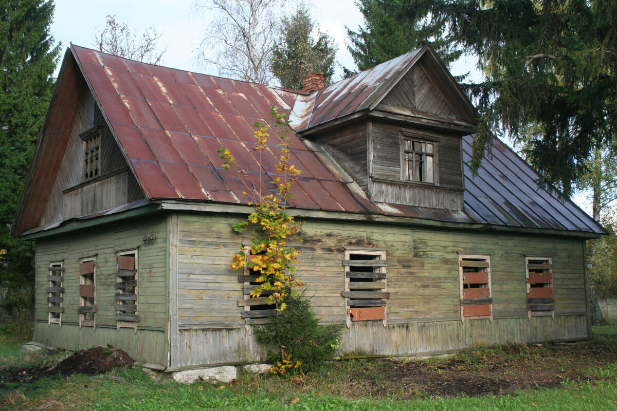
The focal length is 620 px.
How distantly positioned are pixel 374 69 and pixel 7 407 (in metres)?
11.6

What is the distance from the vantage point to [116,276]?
12.4m

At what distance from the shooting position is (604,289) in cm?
3288

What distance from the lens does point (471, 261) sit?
1464 centimetres

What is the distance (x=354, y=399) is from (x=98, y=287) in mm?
6550

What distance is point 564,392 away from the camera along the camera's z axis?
30.5 feet

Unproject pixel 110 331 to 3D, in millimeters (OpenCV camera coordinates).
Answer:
(-3961, 2519, 12406)

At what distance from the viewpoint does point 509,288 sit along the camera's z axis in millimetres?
15367

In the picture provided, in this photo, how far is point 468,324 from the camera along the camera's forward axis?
567 inches

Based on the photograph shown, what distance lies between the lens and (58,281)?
14766mm

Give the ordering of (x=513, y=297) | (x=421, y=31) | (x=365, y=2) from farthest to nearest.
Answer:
1. (x=365, y=2)
2. (x=421, y=31)
3. (x=513, y=297)

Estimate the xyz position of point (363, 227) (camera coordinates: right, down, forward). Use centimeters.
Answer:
(115, 47, 1288)

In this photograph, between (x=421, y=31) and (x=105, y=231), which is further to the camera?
(x=421, y=31)

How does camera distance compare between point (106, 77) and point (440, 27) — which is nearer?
point (106, 77)

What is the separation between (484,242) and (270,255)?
6.48 meters

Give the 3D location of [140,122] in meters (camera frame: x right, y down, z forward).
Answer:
(-3.35, -1.66, 12.33)

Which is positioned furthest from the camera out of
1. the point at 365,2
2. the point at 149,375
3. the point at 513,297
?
the point at 365,2

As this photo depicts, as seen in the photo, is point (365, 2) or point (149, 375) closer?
point (149, 375)

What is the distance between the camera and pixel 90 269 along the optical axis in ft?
43.4

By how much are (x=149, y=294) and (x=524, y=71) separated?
883 centimetres

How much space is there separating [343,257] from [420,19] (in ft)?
28.7

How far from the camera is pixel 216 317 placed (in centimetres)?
1080

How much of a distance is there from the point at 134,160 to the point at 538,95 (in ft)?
27.6
